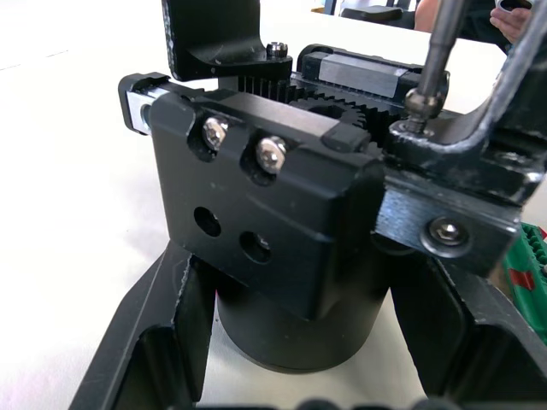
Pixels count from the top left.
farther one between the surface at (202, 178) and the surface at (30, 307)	the surface at (30, 307)
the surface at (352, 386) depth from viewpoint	8.7 cm
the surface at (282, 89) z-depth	7.4 cm
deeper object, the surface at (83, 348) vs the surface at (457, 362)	the surface at (83, 348)
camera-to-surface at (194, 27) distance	7.1 cm
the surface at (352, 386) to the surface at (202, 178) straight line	6.8 cm
